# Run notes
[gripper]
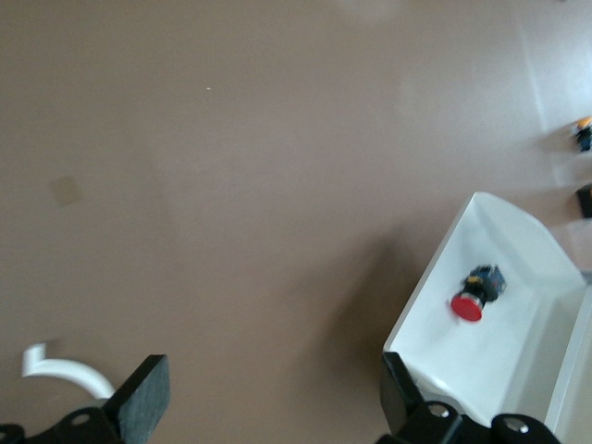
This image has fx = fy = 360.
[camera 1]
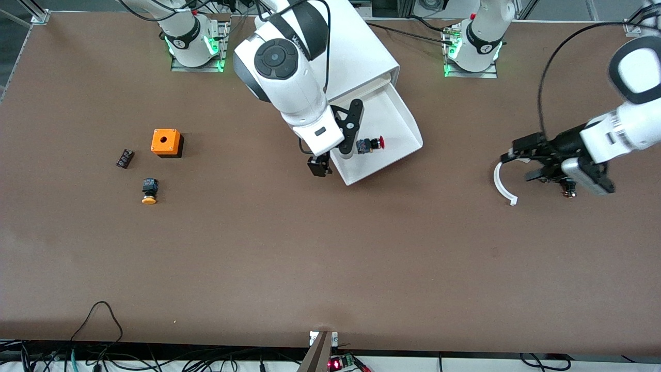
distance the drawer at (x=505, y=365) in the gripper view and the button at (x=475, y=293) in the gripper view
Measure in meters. 0.124
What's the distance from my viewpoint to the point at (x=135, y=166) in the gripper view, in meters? 0.430
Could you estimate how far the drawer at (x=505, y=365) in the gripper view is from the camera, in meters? 0.478
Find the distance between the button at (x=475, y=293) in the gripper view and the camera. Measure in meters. 0.443
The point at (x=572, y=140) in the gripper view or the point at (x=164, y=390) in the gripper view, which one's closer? point at (x=164, y=390) in the gripper view
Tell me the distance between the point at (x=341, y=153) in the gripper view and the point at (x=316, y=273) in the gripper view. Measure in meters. 0.191
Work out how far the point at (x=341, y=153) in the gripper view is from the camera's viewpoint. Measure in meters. 0.562
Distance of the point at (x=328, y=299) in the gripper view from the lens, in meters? 0.538
